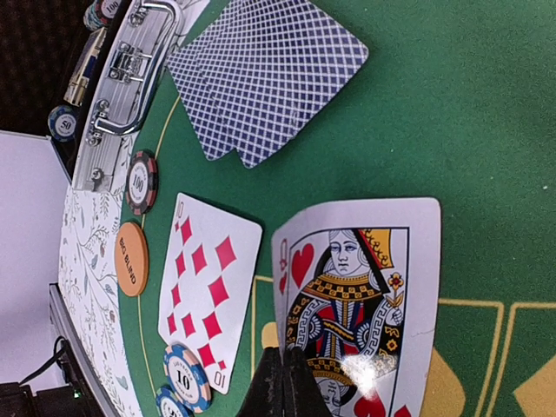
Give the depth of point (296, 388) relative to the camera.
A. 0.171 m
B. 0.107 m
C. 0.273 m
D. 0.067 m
D
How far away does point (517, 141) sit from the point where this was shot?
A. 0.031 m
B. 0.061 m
B
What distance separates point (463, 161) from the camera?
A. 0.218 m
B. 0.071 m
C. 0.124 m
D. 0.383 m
B
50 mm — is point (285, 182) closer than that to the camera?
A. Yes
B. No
B
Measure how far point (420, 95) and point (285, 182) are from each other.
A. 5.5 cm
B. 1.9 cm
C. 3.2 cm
A
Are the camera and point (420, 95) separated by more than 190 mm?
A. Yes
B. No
B
